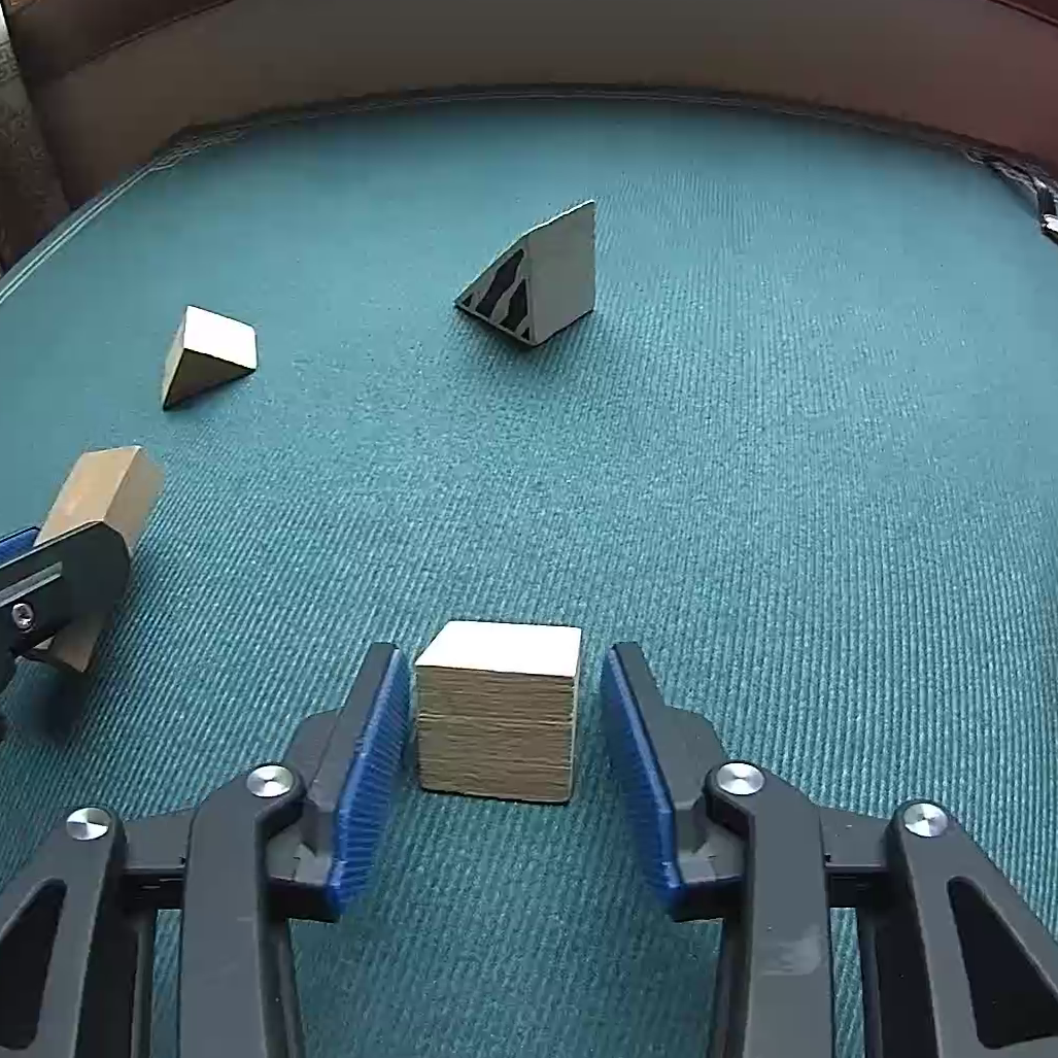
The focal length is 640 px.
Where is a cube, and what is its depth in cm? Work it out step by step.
Position in the image: (499, 711)
Endpoints: (412, 706), (576, 716)
Apparent size = √((576 - 412)² + (716 - 706)²) = 164 px
Actual size ≈ 3.0 cm
Distance from the camera = focal length · actual size / apparent size = 640 · 3.0 / 164 = 11.7 cm
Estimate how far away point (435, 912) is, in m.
0.10
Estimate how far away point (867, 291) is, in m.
0.21
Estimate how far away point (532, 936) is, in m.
0.10
